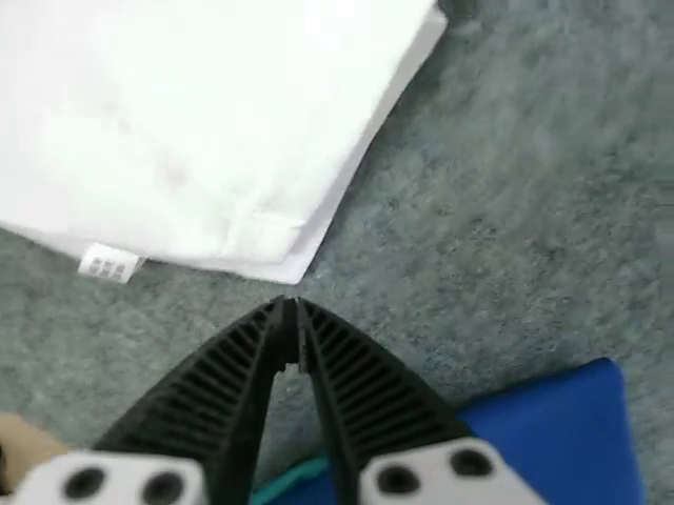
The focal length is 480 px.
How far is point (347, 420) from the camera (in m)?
0.088
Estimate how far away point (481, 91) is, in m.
0.146
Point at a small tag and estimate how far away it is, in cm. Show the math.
Position in the image: (103, 262)
Opposite edges: (82, 257), (134, 271)
Size in pixels = √((134 − 82)² + (271 − 257)²) = 54 px
Actual size ≈ 1.6 cm
Distance = focal length × actual size ÷ size in pixels = 480 × 1.6 ÷ 54 = 14.2 cm
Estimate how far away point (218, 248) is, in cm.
15.3
